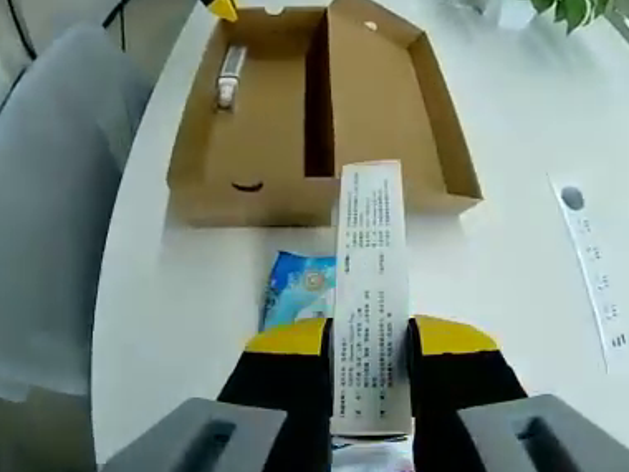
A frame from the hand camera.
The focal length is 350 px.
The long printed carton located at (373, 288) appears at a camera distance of 12.5 centimeters.
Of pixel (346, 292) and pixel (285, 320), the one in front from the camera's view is pixel (346, 292).
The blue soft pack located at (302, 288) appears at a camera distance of 30.4 centimeters.
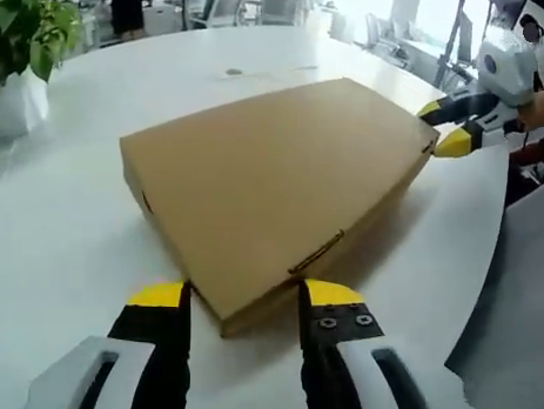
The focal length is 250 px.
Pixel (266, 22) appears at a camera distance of 241.2 centimeters.
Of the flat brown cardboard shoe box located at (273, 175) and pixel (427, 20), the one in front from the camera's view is the flat brown cardboard shoe box located at (273, 175).
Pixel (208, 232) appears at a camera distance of 11.8 centimeters.
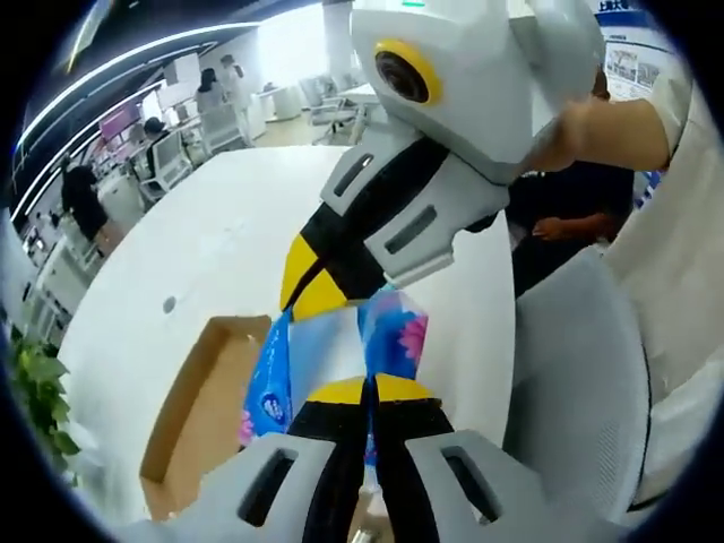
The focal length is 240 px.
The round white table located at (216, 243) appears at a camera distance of 44.9 centimeters.
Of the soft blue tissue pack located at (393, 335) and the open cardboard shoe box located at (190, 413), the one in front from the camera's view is the soft blue tissue pack.
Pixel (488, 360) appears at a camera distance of 27.7 centimeters.
